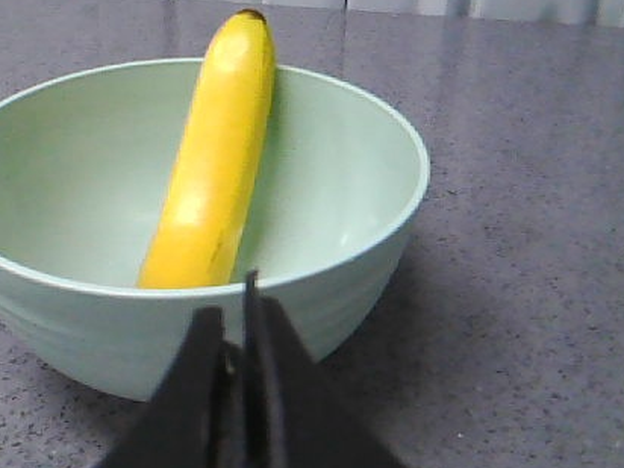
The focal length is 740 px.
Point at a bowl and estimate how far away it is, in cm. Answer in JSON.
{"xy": [53, 180], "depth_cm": 37.4}
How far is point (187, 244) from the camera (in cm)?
32.4
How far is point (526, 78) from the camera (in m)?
0.631
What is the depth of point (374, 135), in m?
0.351
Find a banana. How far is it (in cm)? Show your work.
Location: (191, 253)
Edges: (181, 144), (258, 166)
Size in the image = √((258 − 181)² + (166 − 144)²) = 80 px
True size ≈ 3.8 cm
Distance = focal length × true size / size in the image = 740 × 3.8 / 80 = 35.1 cm
